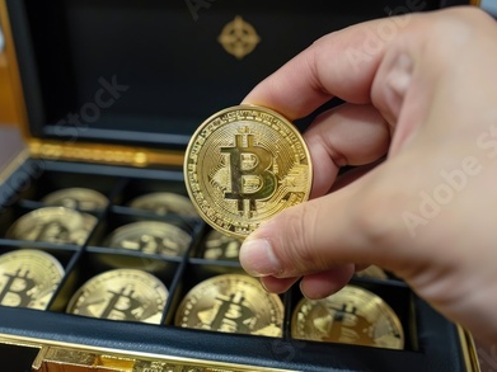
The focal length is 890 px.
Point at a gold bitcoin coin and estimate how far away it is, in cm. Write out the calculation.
Pixel: (245, 168)
Edges: (198, 212), (292, 126)
Span in the image = sqrt((292 - 198)^2 + (212 - 126)^2) = 127 px
Real span ≈ 4.0 cm
Depth = focal length * real span / span in the image = 890 * 4.0 / 127 = 28.0 cm
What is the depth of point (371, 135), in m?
0.280
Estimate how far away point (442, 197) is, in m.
0.215
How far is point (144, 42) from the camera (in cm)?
35.4
